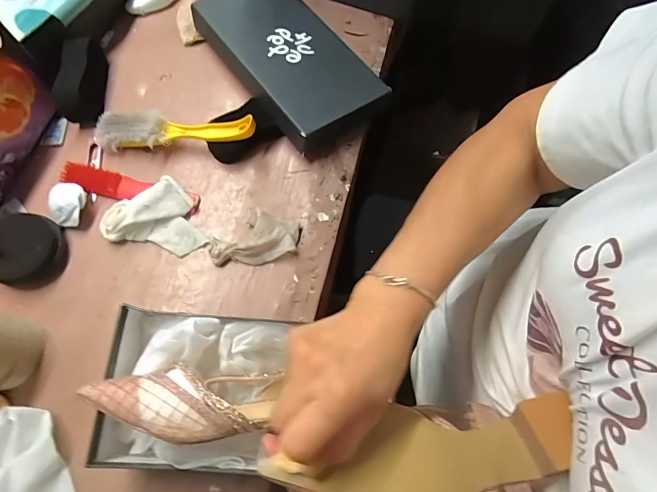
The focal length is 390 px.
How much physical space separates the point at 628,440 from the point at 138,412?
14.23 inches

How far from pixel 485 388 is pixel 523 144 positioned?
21.6 cm

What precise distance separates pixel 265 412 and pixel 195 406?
0.250 feet

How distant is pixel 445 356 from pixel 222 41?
0.525 meters

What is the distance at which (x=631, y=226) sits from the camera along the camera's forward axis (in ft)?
0.729

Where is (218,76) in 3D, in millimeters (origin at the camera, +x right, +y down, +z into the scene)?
(-176, -269, 607)

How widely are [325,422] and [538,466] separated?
0.189m

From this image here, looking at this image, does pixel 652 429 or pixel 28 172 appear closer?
pixel 652 429

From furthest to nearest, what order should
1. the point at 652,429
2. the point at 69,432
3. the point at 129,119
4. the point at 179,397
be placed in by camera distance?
the point at 129,119
the point at 69,432
the point at 179,397
the point at 652,429

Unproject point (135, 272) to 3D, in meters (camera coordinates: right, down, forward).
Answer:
(-0.256, 0.035, 0.509)

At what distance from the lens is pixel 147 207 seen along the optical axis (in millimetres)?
502

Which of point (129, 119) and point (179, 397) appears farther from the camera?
point (129, 119)

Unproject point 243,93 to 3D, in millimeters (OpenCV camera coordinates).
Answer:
(-136, -242, 610)

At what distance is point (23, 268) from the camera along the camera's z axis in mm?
464

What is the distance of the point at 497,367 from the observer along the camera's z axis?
361 mm

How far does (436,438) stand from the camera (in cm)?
29.0

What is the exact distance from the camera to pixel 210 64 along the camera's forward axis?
0.608 metres

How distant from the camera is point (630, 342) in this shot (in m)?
0.218

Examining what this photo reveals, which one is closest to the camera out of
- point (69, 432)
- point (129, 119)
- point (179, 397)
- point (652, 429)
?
point (652, 429)

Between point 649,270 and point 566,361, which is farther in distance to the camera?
point 566,361

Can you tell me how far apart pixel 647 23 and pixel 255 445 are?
1.600 feet

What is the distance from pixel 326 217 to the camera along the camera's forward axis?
1.779 ft

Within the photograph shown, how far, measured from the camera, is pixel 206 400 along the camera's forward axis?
36.9 centimetres
